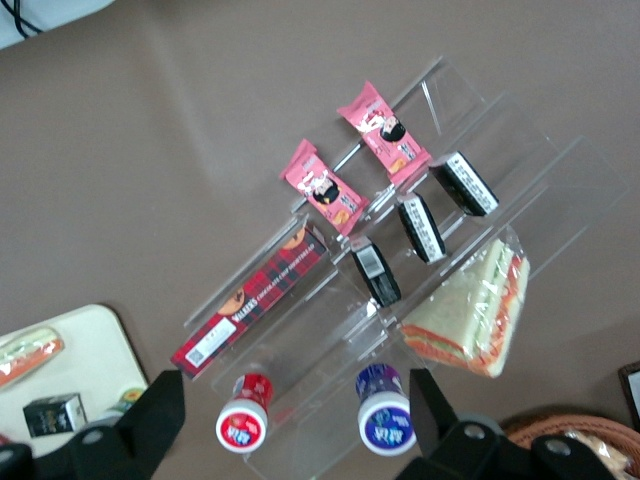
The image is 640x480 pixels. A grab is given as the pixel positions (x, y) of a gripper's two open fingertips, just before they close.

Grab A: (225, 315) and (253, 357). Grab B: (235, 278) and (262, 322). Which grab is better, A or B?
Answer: B

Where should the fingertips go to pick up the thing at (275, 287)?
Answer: [[232, 281], [269, 316]]

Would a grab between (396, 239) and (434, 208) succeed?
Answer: Yes

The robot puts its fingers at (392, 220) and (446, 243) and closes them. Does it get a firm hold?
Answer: No

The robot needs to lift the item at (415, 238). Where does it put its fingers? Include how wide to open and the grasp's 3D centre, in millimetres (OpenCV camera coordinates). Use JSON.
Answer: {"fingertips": [[396, 235], [437, 216]], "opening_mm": 52, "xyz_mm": [106, -17, 440]}

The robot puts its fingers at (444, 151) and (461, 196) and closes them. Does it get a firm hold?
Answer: No

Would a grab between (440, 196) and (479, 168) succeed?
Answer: Yes

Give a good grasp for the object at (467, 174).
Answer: [[443, 197], [477, 169]]

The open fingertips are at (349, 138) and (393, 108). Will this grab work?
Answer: Yes

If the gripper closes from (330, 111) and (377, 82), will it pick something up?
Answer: No

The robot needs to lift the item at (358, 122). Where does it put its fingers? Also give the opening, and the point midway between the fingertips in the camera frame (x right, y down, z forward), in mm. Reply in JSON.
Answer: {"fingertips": [[360, 153], [401, 118]], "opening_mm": 69, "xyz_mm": [74, -136, 501]}

